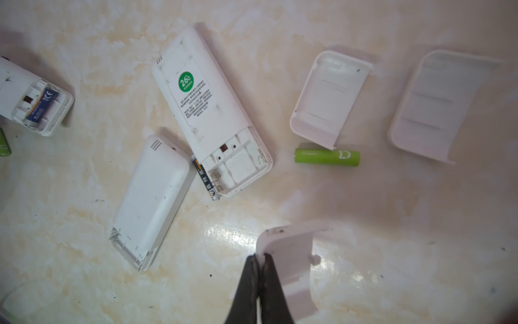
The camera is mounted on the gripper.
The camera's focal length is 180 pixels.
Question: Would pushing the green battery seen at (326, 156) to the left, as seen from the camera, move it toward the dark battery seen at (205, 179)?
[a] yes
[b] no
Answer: a

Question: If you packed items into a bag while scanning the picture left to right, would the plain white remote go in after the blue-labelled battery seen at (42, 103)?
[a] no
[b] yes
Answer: b

